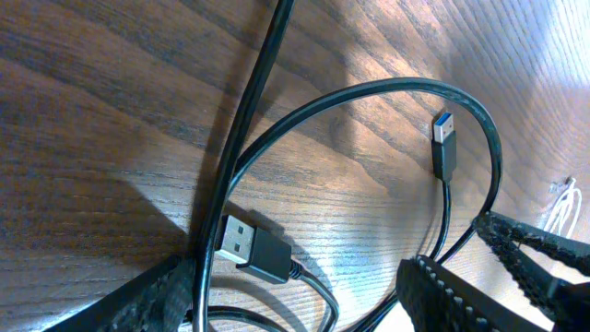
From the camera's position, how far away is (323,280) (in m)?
0.149

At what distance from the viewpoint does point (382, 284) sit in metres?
0.193

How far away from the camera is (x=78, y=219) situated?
0.242 ft

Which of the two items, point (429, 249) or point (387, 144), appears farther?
point (429, 249)

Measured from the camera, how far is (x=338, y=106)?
114mm

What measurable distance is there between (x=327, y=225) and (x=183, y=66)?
90 mm

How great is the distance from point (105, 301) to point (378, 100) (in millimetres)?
113

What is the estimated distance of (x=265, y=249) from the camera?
0.106m

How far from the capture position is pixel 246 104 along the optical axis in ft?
0.288

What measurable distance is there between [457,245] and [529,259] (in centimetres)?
7.1

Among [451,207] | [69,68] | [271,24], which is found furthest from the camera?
[451,207]

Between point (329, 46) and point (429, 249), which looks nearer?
point (329, 46)

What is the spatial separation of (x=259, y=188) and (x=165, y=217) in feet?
0.104

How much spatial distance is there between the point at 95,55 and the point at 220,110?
0.032 metres

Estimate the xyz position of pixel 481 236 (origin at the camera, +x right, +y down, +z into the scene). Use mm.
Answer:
(107, 41, 173)

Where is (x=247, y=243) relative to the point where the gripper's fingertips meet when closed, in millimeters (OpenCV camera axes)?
(-16, -8, 7)

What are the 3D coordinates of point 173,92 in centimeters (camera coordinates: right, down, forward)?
(-3.2, -1.9, 7.7)

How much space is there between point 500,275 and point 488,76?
355 millimetres

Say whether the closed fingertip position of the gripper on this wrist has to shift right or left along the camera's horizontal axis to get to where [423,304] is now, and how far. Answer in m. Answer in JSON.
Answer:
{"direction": "right", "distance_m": 0.037}

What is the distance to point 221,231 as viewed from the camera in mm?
97

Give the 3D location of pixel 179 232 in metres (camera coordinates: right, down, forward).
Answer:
(-0.036, 0.020, 0.092)

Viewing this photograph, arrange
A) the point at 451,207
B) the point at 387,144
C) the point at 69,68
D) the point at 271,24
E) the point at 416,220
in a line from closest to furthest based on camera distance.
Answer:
the point at 69,68 → the point at 271,24 → the point at 387,144 → the point at 416,220 → the point at 451,207

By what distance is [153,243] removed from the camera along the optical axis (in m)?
0.088

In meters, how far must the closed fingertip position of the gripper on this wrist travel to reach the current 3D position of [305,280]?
0.043

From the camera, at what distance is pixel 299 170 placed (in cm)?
11.3

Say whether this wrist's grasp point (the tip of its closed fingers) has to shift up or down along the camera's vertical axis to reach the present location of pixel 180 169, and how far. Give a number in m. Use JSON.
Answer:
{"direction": "up", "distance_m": 0.033}

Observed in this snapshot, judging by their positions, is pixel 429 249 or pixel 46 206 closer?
pixel 46 206
